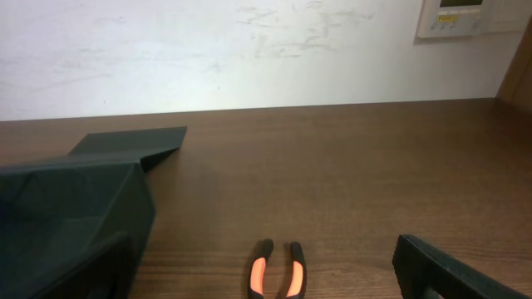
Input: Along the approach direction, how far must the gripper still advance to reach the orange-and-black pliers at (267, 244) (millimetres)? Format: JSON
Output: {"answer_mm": 149}
